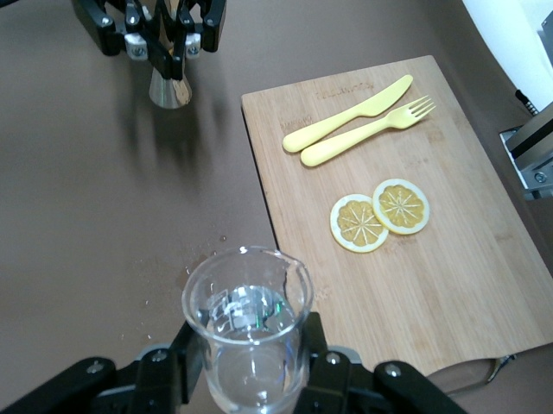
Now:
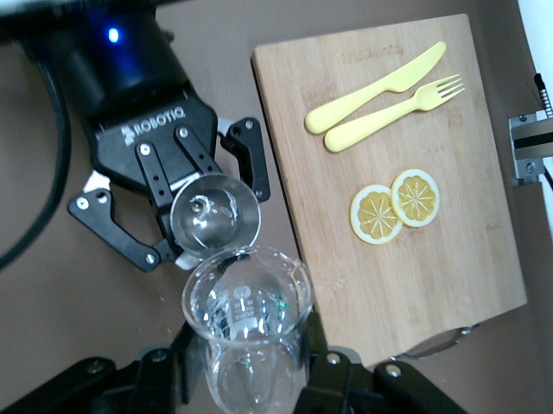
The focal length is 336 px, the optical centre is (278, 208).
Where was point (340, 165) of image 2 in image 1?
[318, 178]
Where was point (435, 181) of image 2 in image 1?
[421, 190]
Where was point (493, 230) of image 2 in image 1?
[506, 241]
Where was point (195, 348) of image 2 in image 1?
on the gripper
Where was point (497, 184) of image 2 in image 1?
[498, 192]
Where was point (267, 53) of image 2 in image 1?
[251, 97]
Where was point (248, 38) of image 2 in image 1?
[240, 93]
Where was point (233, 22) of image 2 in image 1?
[229, 84]
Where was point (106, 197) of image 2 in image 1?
moved
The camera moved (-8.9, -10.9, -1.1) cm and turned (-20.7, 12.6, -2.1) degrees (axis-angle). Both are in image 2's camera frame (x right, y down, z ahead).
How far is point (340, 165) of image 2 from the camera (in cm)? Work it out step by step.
Match in image 1: (318, 178)
Lens distortion: small
Corrected for the turn = (318, 178) rotated by (20.7, -12.6, 2.1) degrees = (247, 46)
Disparity in y = 46 - 165 = -119 px
Pixels from centre = 46 - 208 = -162 px
Depth = (focal length * move down - pixels from centre * move ahead) / disparity = (336 * (-10.9) - (-162) * (-1.1)) / (-119) = (-3662.4 - 178.2) / (-119) = -3840.6 / (-119) = 32.3 cm
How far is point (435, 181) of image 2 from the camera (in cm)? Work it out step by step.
Match in image 1: (421, 190)
Lens distortion: small
Corrected for the turn = (421, 190) rotated by (20.7, -12.6, 2.1) degrees = (350, 70)
Disparity in y = 70 - 181 = -111 px
Pixels from centre = 70 - 208 = -138 px
Depth = (focal length * move down - pixels from centre * move ahead) / disparity = (336 * (-10.9) - (-138) * (-1.1)) / (-111) = (-3662.4 - 151.8) / (-111) = -3814.2 / (-111) = 34.4 cm
